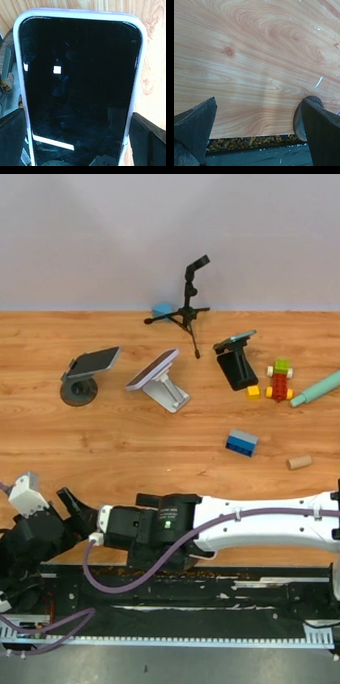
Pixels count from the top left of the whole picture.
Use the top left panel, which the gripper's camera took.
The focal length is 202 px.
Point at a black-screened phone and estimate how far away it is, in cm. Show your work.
Pixel: (76, 85)
Edge pixels: (21, 94), (134, 103)
Apparent size = sqrt((134 - 21)^2 + (103 - 94)^2) = 113 px
Real size: about 7.5 cm
Depth = focal length * real size / apparent size = 202 * 7.5 / 113 = 13.4 cm
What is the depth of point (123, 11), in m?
0.212
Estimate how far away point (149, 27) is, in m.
0.236
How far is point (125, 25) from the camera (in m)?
0.106
